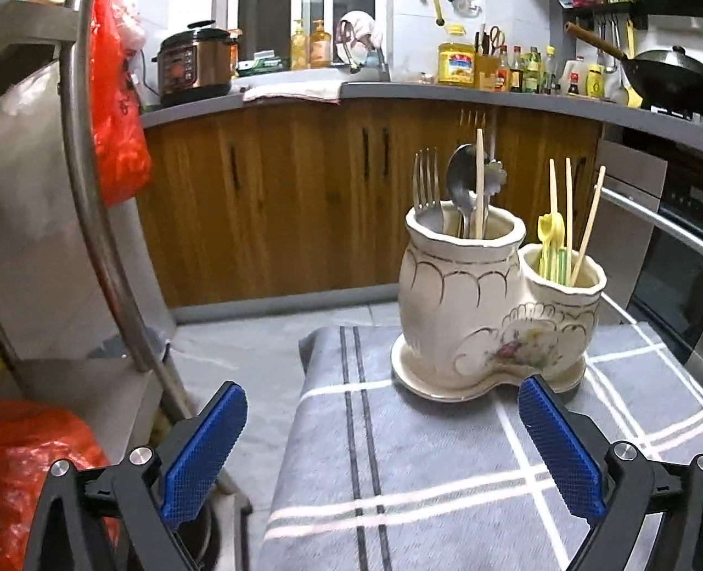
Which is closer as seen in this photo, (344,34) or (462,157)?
(462,157)

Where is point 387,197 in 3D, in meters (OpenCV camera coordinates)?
(0.115, -0.286, 1.074)

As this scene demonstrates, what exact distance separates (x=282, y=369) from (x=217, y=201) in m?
0.571

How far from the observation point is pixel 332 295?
1246 mm

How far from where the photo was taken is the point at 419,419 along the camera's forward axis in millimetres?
263

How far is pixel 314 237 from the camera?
1.109 metres

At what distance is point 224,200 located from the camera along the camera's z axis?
3.270ft

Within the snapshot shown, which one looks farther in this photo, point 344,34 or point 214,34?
point 344,34

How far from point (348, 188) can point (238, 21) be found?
1.140 meters

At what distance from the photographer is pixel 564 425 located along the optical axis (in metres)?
0.073

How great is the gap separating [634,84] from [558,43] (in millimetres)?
733

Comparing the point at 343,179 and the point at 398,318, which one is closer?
the point at 343,179

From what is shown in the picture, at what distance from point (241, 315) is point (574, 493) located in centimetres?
126.4

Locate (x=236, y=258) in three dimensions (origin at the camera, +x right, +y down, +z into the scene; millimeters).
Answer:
(-394, -93, 1106)

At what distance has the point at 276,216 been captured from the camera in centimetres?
105.3

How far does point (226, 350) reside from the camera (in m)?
1.106

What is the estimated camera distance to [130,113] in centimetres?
63.9

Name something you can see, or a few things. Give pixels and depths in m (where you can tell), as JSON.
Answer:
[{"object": "steel fork", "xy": [428, 183]}, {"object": "steel spoon", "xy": [460, 183], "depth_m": 0.236}]
